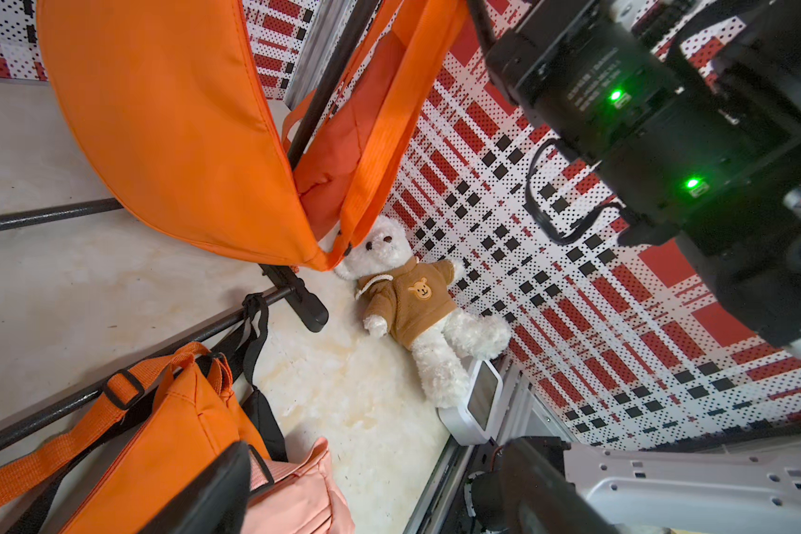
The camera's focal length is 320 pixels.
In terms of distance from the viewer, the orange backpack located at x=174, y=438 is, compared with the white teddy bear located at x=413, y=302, closer.
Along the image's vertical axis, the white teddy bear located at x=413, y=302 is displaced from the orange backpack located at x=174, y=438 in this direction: up.
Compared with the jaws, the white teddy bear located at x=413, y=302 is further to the right in the image.
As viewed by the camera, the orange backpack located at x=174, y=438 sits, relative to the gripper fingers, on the left.
